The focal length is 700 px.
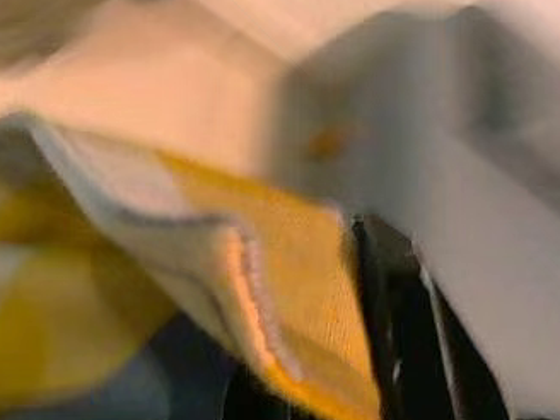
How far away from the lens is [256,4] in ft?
3.398

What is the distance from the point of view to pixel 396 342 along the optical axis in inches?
2.99

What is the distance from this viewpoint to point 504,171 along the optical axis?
0.918 metres

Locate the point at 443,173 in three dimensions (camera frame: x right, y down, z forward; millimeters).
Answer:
(211, -49, 896)

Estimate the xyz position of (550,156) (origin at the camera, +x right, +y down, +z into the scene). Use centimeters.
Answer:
(36.2, -7.3, 91.2)

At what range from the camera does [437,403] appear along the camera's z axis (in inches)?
2.80

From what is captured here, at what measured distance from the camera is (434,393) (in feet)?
0.236

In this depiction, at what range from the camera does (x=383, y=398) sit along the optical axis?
0.071m

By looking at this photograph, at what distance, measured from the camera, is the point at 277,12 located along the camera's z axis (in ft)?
3.429

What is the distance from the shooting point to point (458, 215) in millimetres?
886

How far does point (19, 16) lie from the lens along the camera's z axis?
0.773 meters
